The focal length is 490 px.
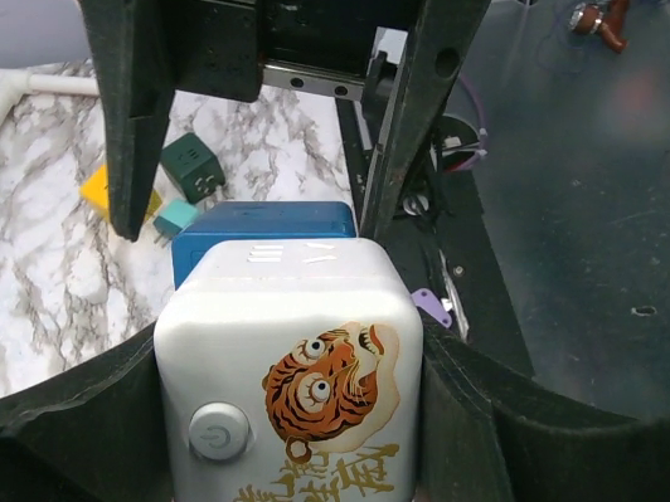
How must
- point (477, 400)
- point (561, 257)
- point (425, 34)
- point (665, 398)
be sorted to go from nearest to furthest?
point (477, 400)
point (425, 34)
point (665, 398)
point (561, 257)

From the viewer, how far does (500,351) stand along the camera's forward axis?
0.520 metres

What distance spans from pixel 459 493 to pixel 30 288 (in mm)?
627

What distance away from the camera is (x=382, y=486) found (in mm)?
109

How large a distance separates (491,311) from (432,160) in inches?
8.22

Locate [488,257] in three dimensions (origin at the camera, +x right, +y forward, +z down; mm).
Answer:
(176, 572, 7)

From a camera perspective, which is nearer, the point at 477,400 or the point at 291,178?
the point at 477,400

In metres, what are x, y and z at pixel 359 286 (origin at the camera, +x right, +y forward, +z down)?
(0.005, 0.107, 0.008)

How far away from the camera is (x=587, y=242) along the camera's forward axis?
0.577 metres

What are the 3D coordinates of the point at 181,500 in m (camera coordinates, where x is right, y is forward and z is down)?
(-0.035, 0.109, 0.056)

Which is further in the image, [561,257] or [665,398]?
[561,257]

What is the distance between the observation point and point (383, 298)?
0.102 metres

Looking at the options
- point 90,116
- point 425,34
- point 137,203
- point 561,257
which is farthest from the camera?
point 90,116

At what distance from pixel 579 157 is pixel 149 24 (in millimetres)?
598

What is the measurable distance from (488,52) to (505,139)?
0.165 m

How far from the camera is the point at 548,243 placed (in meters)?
0.578

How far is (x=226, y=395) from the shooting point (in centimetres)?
10.2

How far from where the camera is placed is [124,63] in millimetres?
164

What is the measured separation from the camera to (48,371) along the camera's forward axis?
53.1cm

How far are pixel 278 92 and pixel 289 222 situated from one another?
59.1cm

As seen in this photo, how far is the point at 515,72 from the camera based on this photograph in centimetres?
70.9

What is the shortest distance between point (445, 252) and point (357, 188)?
0.453 ft
